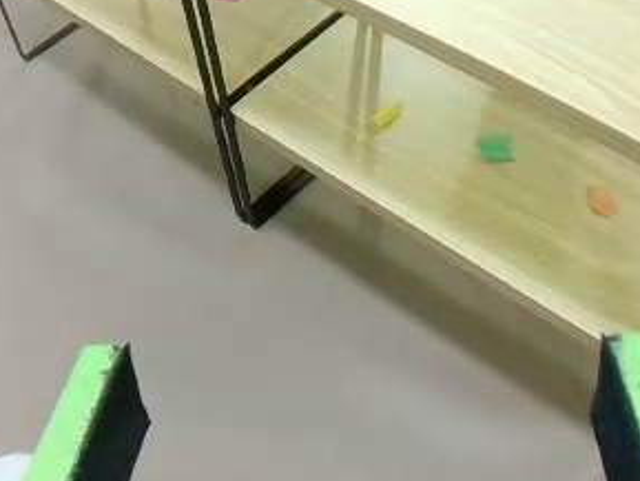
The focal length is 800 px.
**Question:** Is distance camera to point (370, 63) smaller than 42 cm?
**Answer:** No

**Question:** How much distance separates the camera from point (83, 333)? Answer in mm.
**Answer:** Approximately 717 mm

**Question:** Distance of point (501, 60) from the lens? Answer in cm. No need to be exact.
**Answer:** Approximately 40 cm

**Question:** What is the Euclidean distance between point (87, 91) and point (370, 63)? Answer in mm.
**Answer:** Approximately 395 mm

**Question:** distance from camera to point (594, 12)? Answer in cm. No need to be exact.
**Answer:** Approximately 42 cm

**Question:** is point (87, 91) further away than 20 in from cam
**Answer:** Yes

